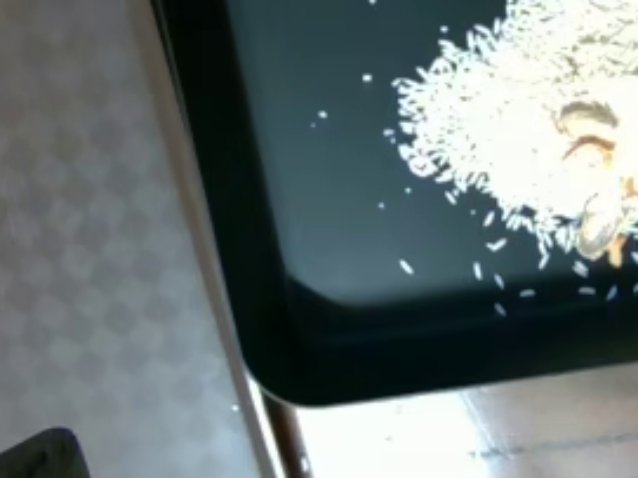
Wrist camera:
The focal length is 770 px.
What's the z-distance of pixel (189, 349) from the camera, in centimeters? I'd estimate 32.3 centimeters.
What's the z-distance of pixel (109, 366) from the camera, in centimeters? I'd estimate 33.1 centimeters.
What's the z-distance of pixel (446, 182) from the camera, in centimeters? I'd estimate 28.6 centimeters.
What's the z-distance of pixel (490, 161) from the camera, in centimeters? I'd estimate 28.0 centimeters.
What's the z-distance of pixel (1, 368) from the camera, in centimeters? I'd estimate 33.9 centimeters.
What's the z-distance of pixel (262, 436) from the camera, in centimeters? I'd estimate 32.3 centimeters.
